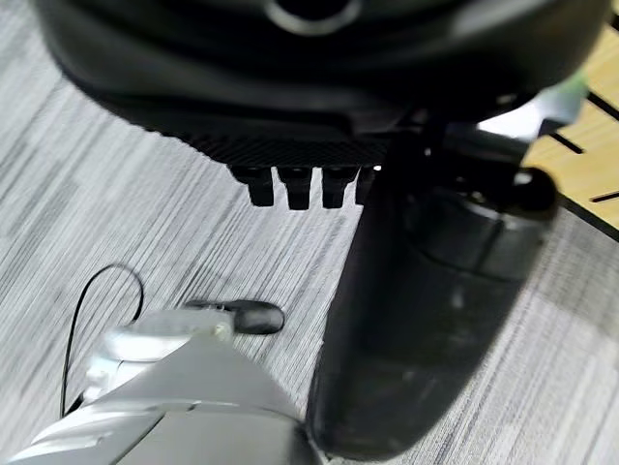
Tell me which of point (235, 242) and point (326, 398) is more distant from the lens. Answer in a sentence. Checking point (235, 242) against point (326, 398), the farther from the camera turns out to be point (235, 242).
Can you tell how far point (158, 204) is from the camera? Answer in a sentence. Measured from the camera, point (158, 204) is 577 mm away.
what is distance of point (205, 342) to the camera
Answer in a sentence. Seen from the camera, point (205, 342) lies at a depth of 198 mm.
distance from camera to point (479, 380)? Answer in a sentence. The z-distance from the camera to point (479, 380) is 637 mm.
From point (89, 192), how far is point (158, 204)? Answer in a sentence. Taking depth into account, point (89, 192) and point (158, 204) are 129 mm apart.
